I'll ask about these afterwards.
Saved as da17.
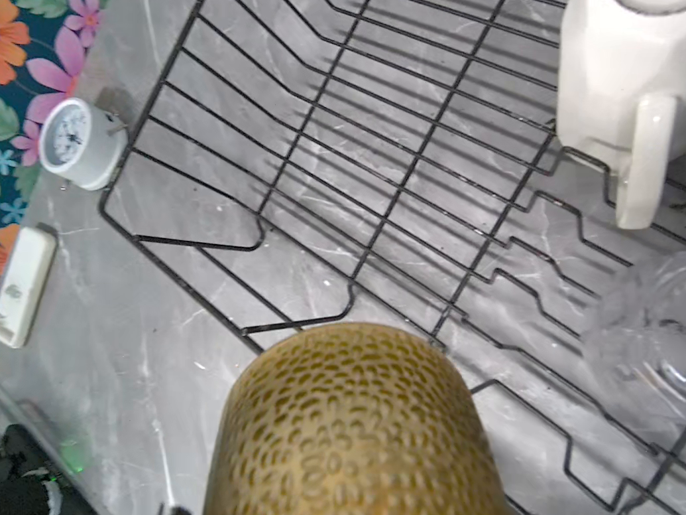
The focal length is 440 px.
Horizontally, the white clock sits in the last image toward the left.
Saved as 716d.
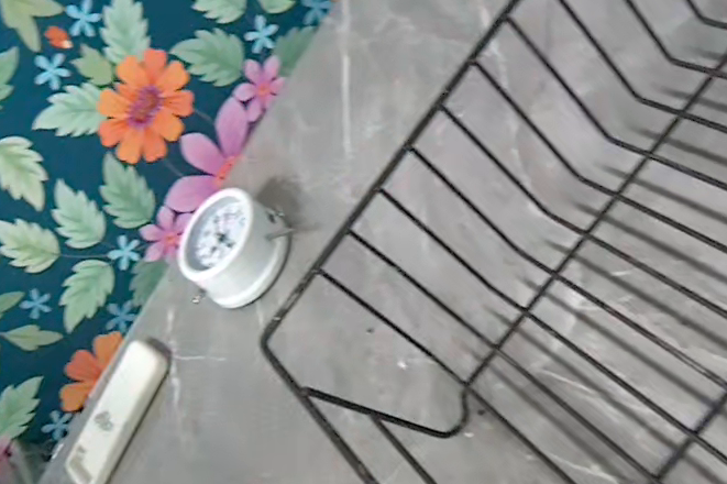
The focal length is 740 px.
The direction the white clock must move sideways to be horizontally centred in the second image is right.
